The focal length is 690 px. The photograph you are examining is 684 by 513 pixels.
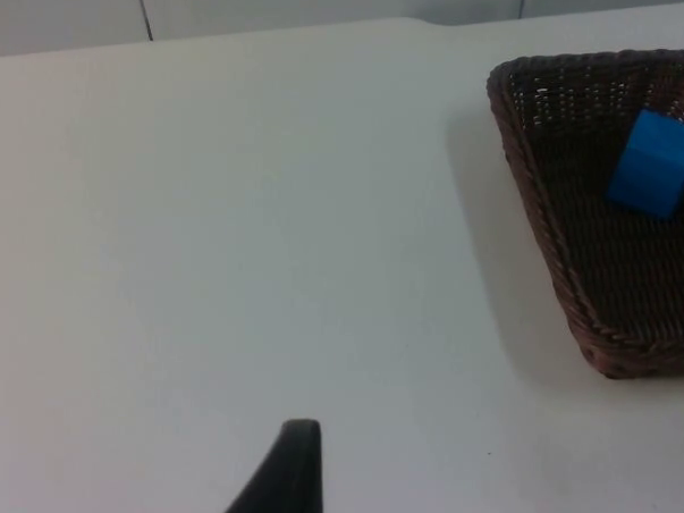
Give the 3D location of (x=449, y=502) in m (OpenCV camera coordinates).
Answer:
(0.062, 0.142, 0.401)

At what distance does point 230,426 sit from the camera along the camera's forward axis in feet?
1.430

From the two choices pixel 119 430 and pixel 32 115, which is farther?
pixel 32 115

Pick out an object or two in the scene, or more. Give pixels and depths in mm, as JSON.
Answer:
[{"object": "large blue block", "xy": [655, 165], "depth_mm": 500}, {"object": "basket", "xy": [564, 250], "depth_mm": 438}]

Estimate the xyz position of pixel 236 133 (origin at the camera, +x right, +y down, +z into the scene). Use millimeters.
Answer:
(-95, -111, 630)

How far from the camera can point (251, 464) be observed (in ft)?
1.372

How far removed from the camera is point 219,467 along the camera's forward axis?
41.8cm

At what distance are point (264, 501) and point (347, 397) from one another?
33.7 cm

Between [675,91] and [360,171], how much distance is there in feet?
0.880

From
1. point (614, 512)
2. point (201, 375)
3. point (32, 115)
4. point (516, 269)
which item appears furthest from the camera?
point (32, 115)

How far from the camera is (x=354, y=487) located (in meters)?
0.408

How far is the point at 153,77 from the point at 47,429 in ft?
1.246

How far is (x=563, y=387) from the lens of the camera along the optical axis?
0.450 meters

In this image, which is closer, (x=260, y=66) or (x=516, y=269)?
(x=516, y=269)

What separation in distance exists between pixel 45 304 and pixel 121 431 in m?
0.127

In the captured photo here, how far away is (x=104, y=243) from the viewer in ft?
1.778

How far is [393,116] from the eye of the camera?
643 mm

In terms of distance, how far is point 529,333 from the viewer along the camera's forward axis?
479 millimetres
